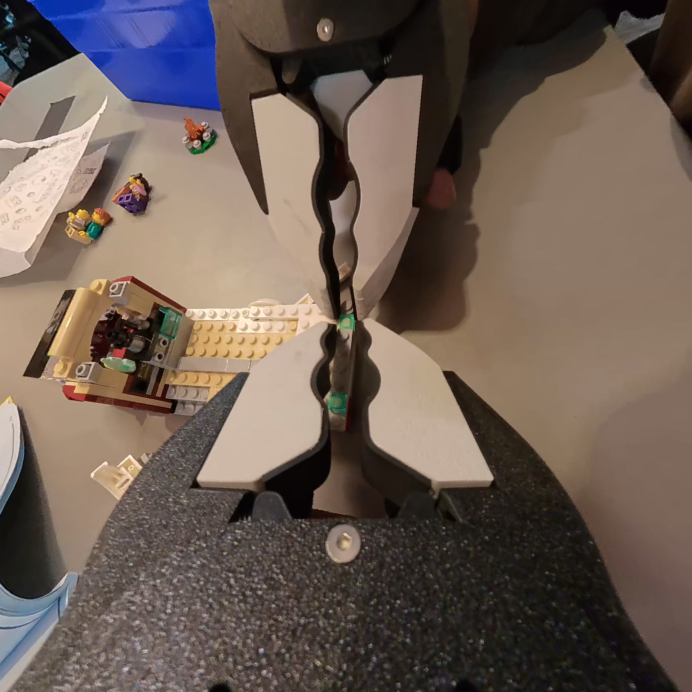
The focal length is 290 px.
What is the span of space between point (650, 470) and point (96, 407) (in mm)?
310

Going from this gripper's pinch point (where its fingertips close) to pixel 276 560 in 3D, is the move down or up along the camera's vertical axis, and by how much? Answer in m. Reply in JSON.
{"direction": "down", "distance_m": 0.045}

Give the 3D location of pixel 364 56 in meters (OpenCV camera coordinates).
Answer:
(0.007, -0.102, 0.102)

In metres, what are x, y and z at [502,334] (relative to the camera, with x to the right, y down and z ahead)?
(0.080, -0.006, 0.149)

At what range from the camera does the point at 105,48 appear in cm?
28.4

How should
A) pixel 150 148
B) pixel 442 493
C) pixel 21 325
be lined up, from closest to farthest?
1. pixel 442 493
2. pixel 21 325
3. pixel 150 148

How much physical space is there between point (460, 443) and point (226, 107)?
0.147 m

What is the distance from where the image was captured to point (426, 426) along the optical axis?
7.6 centimetres

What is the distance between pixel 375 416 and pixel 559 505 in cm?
4.2

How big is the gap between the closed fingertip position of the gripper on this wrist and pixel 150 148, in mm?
327

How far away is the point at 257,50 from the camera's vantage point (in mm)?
106

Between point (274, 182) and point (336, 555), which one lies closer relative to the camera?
point (336, 555)

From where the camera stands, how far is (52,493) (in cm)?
18.8

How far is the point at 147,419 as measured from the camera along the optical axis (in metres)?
0.189

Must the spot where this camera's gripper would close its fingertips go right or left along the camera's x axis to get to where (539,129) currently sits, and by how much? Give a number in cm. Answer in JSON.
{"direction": "right", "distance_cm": 12.4}

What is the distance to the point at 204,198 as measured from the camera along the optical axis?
0.253 meters

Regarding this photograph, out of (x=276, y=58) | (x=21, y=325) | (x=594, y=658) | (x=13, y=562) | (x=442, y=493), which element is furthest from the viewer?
(x=21, y=325)

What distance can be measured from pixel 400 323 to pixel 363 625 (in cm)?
13.8

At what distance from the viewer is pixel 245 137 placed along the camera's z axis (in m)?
0.117

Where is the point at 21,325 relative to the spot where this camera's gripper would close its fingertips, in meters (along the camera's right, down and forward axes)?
(-0.289, -0.008, 0.115)

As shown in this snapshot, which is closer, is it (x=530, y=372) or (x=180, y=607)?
(x=180, y=607)

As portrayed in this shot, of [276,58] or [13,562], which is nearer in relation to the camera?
[276,58]

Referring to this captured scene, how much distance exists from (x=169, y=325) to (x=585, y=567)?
0.189 m

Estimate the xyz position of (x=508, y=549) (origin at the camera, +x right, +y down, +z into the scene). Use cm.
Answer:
(2.7, 3.4, 4.9)

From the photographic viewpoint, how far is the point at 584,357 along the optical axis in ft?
0.445

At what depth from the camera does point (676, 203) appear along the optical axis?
14.8 centimetres

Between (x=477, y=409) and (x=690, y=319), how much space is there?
0.130 m
